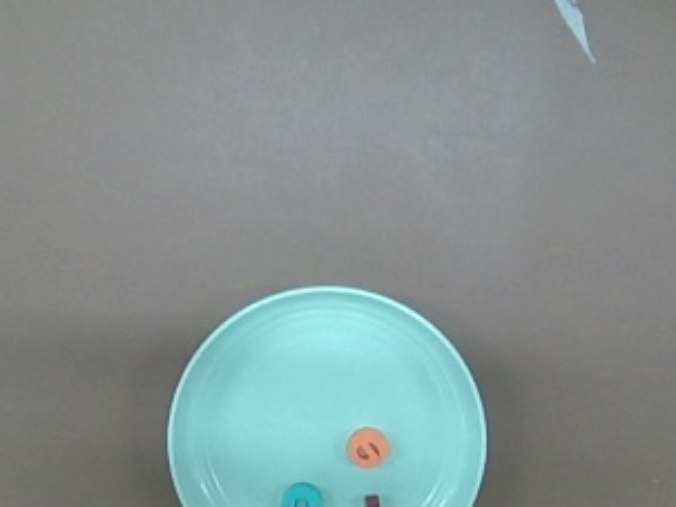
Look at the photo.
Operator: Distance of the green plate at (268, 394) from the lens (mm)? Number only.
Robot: 544
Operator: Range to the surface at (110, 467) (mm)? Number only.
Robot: 549
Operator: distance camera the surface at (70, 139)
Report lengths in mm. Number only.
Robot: 539
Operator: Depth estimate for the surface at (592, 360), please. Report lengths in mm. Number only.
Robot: 552
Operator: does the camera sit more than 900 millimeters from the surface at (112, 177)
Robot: nope
